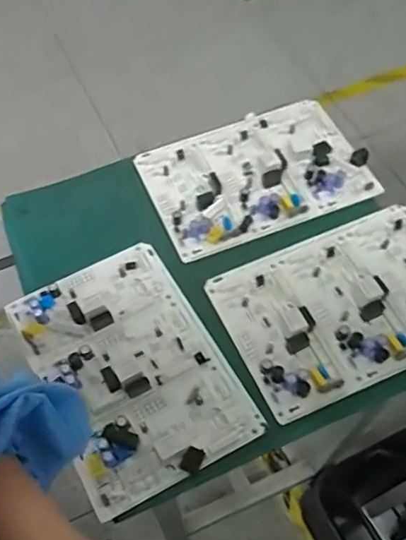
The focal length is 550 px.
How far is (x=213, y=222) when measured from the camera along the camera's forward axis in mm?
564

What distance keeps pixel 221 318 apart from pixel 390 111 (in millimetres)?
1123

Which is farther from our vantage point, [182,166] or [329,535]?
[329,535]

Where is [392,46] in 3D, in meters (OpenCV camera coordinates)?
(0.661, -0.777, 2.053)

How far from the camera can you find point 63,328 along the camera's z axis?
1.671 feet

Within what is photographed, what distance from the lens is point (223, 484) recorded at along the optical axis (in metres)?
0.890

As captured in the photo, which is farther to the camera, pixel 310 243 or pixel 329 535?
pixel 329 535

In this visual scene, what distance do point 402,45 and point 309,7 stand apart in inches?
13.80

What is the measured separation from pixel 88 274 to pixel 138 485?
210 millimetres

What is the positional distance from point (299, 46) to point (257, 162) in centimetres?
166.7

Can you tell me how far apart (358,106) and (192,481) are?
123.9cm

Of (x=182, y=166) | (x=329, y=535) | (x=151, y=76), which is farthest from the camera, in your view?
(x=151, y=76)

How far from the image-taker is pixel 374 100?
1.484 m

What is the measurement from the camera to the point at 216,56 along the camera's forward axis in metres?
2.139

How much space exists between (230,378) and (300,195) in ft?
0.703

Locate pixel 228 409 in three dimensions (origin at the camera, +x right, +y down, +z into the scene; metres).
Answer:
(0.022, 0.120, 0.467)

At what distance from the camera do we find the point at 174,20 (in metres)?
2.102

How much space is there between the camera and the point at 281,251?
55.1cm

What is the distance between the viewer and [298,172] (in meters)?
0.607

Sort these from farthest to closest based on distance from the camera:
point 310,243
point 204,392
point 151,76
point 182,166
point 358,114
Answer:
point 151,76 → point 358,114 → point 182,166 → point 310,243 → point 204,392

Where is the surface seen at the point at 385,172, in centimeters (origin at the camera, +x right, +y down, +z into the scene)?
(41.0, -21.7, 129.7)

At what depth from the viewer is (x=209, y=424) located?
46.3 centimetres

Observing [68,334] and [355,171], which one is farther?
[355,171]
